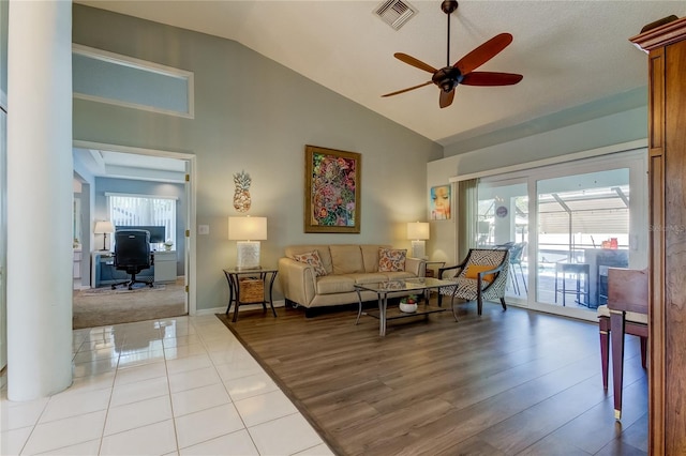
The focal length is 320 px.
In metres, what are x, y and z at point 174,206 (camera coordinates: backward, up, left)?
(-8.44, 0.57, 4.39)

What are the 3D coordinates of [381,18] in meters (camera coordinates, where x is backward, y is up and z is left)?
(-3.59, 2.32, -0.42)

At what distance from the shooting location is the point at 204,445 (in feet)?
5.34

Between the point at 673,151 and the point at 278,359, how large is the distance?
2776mm

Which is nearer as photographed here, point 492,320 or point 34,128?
point 34,128

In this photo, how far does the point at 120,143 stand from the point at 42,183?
200 centimetres

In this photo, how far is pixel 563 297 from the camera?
14.4ft

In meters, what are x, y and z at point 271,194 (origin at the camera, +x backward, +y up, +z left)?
(-4.80, 0.50, 1.05)

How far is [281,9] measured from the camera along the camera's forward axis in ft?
12.4

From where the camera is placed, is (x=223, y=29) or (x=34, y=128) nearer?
(x=34, y=128)

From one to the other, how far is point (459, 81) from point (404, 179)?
311cm

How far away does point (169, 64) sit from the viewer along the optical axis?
4.14 m

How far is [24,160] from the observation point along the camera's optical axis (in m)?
2.07

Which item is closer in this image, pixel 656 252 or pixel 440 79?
pixel 656 252

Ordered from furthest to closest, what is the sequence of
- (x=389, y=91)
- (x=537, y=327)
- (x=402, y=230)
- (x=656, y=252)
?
(x=402, y=230), (x=389, y=91), (x=537, y=327), (x=656, y=252)

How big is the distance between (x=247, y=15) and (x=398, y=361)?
4279 millimetres

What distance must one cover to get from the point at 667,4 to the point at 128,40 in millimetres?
5501

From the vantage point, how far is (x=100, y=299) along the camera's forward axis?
17.2ft

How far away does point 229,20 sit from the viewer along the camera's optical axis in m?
4.09

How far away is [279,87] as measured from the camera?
4836 millimetres

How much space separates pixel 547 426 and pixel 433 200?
4.71 m

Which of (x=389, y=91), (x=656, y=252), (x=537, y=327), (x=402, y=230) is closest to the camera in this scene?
(x=656, y=252)

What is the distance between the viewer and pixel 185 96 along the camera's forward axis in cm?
430
